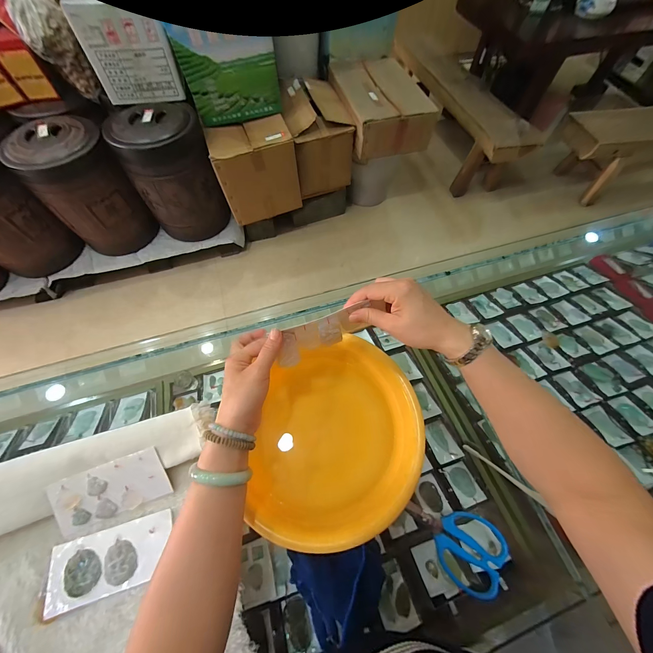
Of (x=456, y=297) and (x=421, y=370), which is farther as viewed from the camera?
(x=456, y=297)

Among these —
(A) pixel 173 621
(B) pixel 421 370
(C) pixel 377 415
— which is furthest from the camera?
(B) pixel 421 370

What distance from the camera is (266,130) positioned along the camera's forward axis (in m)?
1.314

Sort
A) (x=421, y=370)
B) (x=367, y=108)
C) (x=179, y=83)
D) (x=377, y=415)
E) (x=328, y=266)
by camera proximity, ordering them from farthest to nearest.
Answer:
1. (x=328, y=266)
2. (x=367, y=108)
3. (x=179, y=83)
4. (x=421, y=370)
5. (x=377, y=415)

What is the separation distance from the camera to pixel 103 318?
5.119 ft

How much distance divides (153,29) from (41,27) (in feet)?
1.409

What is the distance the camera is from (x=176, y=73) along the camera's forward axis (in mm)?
1192

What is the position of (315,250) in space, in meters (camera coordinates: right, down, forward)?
(-0.072, -0.476, 1.751)

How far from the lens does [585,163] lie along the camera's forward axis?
5.988 feet

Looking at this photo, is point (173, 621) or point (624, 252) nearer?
point (173, 621)

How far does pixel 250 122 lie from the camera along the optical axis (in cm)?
136.4

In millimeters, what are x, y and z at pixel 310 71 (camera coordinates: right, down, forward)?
(-88, -1381, 1517)

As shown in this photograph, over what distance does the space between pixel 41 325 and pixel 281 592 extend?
186.7 centimetres

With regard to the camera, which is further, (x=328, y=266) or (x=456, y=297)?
(x=328, y=266)

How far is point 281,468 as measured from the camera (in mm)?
446

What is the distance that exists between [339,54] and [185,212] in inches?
46.80

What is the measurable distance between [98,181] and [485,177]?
227.8 cm

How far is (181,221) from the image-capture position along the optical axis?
57.28 inches

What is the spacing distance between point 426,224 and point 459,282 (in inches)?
47.93

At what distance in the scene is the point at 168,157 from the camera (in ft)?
4.009

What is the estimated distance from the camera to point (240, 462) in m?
0.307

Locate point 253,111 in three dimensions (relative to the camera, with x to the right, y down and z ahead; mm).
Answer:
(-348, -1024, 1330)

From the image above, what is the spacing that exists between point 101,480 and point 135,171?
4.344 feet
